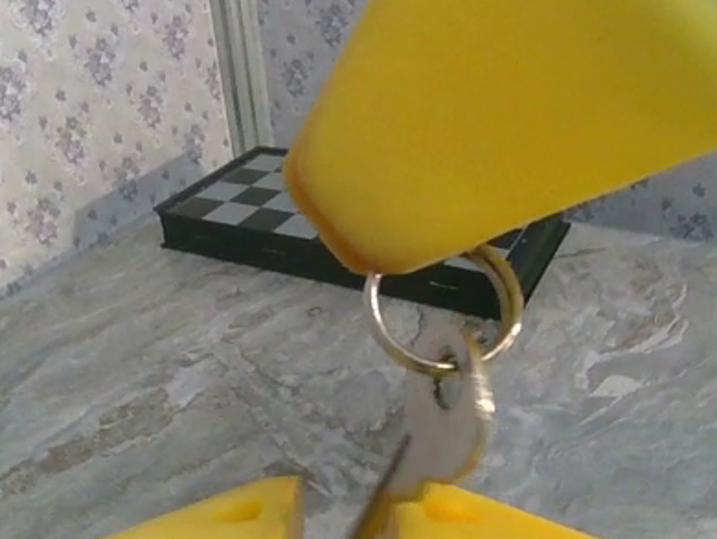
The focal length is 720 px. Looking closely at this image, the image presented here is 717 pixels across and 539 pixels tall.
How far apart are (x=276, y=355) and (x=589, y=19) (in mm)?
500

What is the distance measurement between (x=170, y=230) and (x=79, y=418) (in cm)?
24.4

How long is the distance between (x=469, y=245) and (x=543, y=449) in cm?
40.4

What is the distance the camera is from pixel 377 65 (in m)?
0.061

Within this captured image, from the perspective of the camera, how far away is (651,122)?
0.054 m

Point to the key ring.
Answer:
(440, 319)

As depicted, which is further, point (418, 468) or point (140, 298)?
point (140, 298)

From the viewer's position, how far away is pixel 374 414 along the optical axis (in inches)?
18.73

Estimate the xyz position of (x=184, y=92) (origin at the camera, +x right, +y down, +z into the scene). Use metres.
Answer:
(-0.207, -0.210, 0.843)

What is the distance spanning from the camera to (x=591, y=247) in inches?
25.72

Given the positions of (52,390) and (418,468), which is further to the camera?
(52,390)

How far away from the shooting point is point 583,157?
0.057m

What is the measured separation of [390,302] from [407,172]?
52.9 centimetres

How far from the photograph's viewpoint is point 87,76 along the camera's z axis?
0.714m

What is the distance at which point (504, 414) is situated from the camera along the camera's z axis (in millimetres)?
469

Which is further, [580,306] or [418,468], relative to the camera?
[580,306]

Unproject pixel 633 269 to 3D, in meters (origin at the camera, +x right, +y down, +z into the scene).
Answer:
(0.231, 0.000, 0.616)

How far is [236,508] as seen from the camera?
8.1 centimetres
